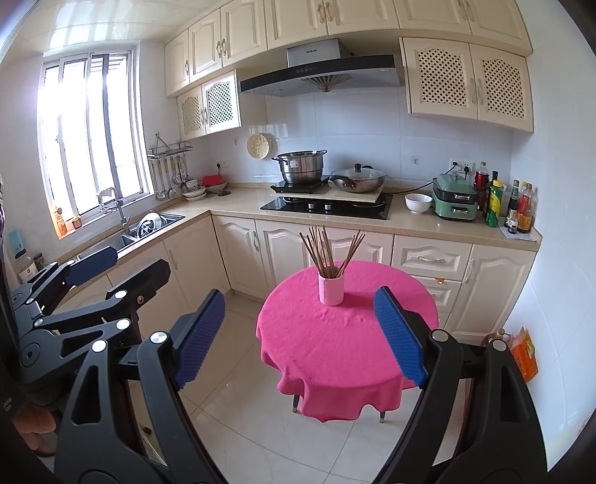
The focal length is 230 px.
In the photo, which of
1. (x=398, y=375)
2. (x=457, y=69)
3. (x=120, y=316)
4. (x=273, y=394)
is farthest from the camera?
(x=273, y=394)

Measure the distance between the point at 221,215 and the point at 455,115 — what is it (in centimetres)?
153.8

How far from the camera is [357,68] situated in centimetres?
83.3

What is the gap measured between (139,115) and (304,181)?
1477mm

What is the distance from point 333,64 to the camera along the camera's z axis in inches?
34.29

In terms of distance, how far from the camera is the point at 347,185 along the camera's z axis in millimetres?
1192

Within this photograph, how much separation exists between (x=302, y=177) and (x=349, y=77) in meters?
0.659

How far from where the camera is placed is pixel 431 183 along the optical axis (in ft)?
4.296

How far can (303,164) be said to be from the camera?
1311 millimetres

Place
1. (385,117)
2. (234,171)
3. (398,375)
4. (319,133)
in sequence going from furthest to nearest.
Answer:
(234,171) → (319,133) → (385,117) → (398,375)

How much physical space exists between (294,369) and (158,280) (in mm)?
489

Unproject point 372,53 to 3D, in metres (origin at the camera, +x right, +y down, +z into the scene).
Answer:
(0.457, -1.102, 1.074)

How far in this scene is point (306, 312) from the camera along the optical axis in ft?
2.253

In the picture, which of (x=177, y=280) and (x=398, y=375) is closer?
(x=398, y=375)

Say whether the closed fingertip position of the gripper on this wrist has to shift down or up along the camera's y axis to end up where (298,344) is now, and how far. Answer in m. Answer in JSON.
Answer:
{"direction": "down", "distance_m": 0.277}

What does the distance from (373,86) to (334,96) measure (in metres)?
0.288

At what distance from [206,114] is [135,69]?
87.4 centimetres

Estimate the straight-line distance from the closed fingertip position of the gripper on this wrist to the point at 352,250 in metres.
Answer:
0.555

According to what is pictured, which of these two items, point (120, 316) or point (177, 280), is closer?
point (120, 316)

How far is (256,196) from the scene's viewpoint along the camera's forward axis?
5.478 feet

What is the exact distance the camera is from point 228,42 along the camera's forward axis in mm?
1077

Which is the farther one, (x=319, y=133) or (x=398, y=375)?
(x=319, y=133)

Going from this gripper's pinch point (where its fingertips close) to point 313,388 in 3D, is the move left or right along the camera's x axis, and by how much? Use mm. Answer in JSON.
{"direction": "right", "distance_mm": 32}

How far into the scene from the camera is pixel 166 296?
4.087 ft

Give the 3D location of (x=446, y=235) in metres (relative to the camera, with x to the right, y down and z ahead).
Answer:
(0.664, 0.030, 0.888)

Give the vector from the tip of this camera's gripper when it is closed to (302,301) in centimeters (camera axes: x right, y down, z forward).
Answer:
(0.7, 20.4, 60.8)

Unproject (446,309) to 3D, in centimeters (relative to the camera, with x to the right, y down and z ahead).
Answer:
(80.7, 44.1, 101.6)
